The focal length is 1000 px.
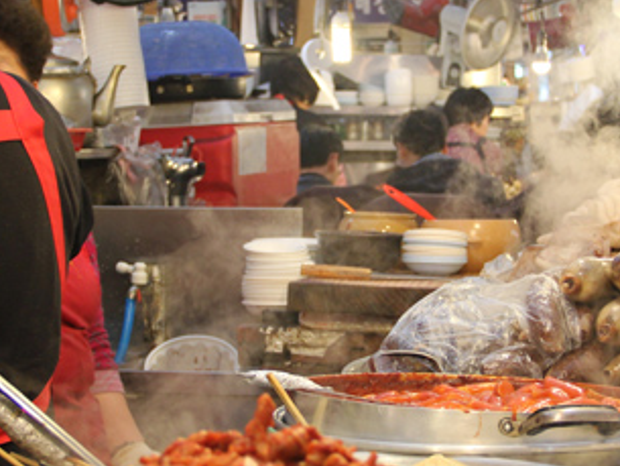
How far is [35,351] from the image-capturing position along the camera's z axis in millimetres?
1934

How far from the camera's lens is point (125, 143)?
5.12 meters

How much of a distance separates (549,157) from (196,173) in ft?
5.88

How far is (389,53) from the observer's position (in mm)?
14390

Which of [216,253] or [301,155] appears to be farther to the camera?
[301,155]

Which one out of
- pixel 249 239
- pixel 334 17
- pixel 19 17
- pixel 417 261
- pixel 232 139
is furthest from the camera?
pixel 334 17

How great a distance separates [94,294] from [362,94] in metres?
10.4

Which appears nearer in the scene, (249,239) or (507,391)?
(507,391)

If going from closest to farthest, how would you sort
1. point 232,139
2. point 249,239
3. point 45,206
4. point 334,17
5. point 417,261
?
point 45,206 → point 417,261 → point 249,239 → point 232,139 → point 334,17

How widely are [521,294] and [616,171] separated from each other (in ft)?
7.86

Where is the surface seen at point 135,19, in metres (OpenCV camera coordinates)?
(-0.93, -1.14, 5.42)

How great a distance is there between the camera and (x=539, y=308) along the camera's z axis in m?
2.58

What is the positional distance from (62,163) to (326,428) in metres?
0.76

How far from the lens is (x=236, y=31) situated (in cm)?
1186

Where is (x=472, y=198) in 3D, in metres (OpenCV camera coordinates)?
(0.79, -0.17, 4.83)

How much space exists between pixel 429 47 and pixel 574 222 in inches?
477

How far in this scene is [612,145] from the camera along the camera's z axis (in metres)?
5.11

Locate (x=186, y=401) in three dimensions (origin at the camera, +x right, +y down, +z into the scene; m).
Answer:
(-0.39, 0.54, 3.16)

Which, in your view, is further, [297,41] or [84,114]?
[297,41]

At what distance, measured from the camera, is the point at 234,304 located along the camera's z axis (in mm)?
4492

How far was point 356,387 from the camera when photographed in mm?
2288

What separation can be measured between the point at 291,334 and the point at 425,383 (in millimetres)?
1138

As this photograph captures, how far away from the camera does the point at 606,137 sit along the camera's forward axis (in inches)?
204
